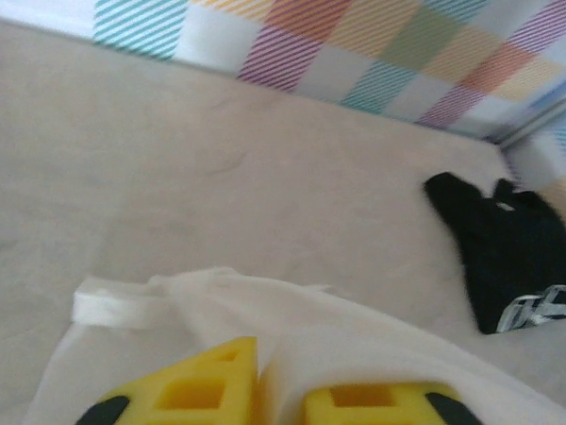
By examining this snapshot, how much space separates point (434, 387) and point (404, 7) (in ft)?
1.606

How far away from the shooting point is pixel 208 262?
34.7 centimetres

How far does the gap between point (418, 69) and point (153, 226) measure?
446 millimetres

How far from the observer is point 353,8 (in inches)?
17.24

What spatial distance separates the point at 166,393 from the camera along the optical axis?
6.8cm

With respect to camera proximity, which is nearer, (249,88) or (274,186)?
(274,186)

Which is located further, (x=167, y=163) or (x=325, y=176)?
(x=325, y=176)

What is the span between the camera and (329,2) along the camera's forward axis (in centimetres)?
42.3

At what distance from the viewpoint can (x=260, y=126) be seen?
1.517 ft

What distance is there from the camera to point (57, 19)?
1.221 ft

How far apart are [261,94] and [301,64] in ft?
0.222

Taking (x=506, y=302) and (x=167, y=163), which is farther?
(x=506, y=302)

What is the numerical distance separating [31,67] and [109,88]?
0.071 meters

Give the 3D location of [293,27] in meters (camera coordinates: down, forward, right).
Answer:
(-0.220, 0.442, 0.013)

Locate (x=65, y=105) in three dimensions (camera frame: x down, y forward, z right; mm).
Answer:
(-103, 350, -210)

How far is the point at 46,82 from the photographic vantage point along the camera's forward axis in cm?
35.1

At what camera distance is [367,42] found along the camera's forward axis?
1.599ft

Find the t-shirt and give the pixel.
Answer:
(354, 329)
